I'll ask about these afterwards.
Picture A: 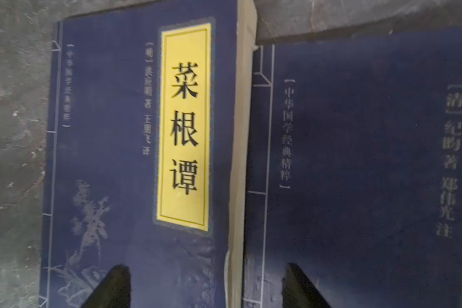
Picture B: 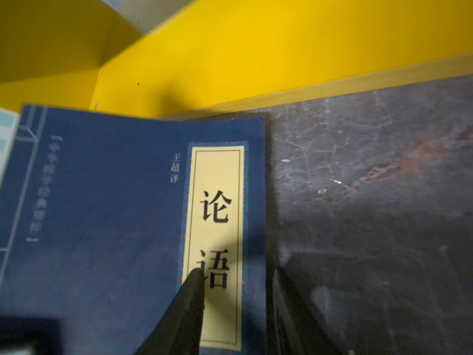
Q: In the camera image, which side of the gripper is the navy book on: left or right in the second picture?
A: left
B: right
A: A
